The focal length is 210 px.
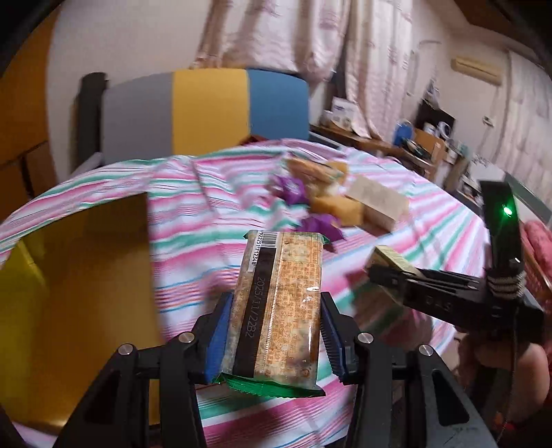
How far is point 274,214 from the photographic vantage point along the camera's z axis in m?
0.309

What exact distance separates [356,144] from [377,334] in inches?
46.15

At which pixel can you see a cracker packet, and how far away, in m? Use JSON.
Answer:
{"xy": [279, 310], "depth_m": 0.102}

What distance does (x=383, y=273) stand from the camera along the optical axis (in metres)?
0.182

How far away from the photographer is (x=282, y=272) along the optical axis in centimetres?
11.8

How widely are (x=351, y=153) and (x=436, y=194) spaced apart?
0.418m

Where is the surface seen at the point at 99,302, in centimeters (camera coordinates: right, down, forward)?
(-19.3, 6.8, 16.7)

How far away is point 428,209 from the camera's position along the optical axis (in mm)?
456

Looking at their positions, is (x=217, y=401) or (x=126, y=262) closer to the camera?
(x=217, y=401)

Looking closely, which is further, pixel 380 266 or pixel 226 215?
pixel 226 215

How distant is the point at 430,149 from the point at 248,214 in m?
2.379

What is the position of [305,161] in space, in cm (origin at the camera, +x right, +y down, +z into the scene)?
(5.7, -14.5, 36.2)

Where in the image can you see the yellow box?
[69, 293]

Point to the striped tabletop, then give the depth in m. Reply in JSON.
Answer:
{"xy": [443, 232], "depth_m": 0.356}

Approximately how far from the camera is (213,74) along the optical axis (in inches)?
30.24

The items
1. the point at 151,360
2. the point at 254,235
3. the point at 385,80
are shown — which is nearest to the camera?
the point at 151,360

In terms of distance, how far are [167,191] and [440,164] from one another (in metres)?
2.520

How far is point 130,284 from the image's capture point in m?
0.194

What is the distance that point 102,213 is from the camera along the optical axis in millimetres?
228

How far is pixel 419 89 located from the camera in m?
1.388
